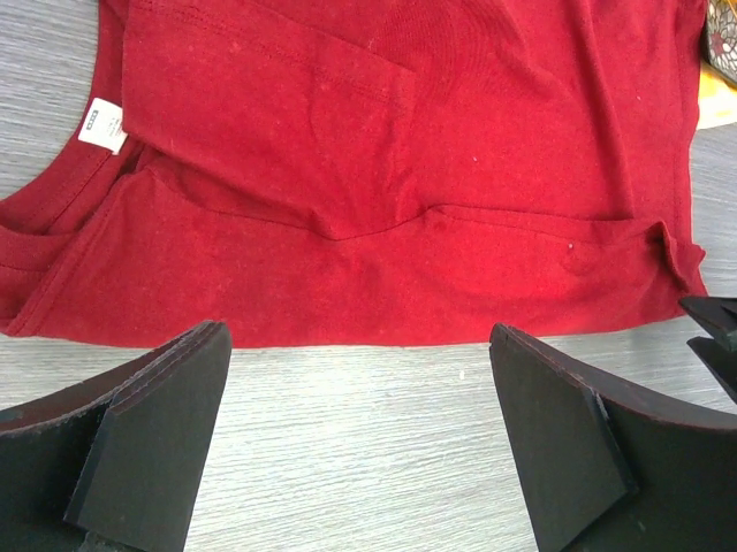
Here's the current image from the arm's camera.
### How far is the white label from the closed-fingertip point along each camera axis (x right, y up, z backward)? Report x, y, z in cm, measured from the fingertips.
[-14.1, 9.7, -9.1]

